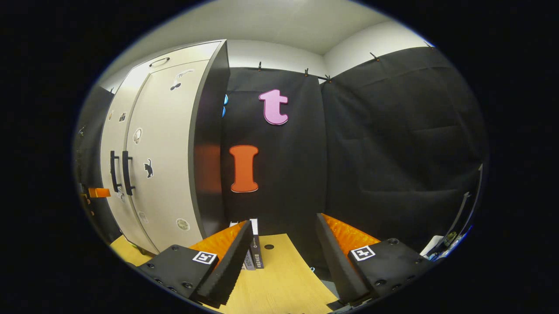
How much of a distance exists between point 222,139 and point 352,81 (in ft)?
2.959

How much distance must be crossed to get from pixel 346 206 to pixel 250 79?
3.631ft

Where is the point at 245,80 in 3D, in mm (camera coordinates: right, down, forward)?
(-237, -677, 678)

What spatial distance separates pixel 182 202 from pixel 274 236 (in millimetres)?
667

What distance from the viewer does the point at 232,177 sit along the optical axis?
0.730 meters

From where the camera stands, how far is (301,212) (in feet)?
2.684

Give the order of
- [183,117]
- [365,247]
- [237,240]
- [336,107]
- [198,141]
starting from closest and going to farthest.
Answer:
[365,247] → [237,240] → [183,117] → [198,141] → [336,107]

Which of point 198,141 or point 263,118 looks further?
point 263,118

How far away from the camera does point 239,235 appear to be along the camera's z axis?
10.2 centimetres

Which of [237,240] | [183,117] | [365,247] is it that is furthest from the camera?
[183,117]

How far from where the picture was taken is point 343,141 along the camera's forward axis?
0.669 meters

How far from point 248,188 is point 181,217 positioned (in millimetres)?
516

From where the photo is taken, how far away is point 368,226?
1.663ft

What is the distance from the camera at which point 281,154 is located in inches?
30.88

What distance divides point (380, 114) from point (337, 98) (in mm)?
314

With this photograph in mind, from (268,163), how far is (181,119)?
22.97 inches

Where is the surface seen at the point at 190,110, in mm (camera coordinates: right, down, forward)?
(-231, -167, 244)

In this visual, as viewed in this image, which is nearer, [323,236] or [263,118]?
[323,236]

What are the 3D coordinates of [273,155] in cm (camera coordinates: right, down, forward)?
(-3.7, -8.0, 77.9)

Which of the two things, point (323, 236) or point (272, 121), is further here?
point (272, 121)

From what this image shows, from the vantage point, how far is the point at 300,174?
0.799m

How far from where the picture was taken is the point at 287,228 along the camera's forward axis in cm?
81.8

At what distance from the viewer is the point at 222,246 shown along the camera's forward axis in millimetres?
80
